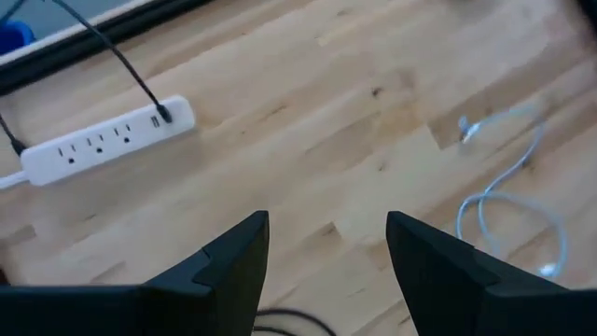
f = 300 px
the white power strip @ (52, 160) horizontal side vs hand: Left.
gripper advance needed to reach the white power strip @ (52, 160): 8 in.
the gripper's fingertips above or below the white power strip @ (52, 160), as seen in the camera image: Below.
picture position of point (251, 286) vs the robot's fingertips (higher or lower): Lower.
